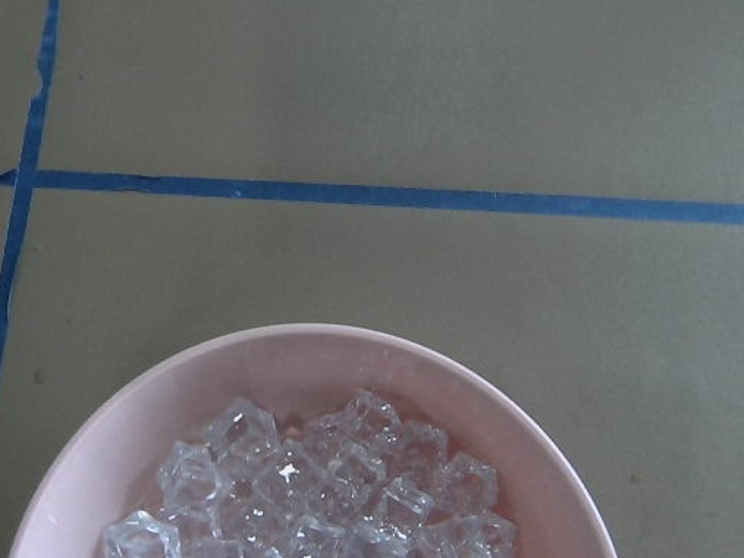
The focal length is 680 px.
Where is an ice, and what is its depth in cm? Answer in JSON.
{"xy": [141, 545], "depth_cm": 27.3}
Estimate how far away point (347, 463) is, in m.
0.276
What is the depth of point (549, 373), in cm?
31.7
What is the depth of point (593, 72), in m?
0.342
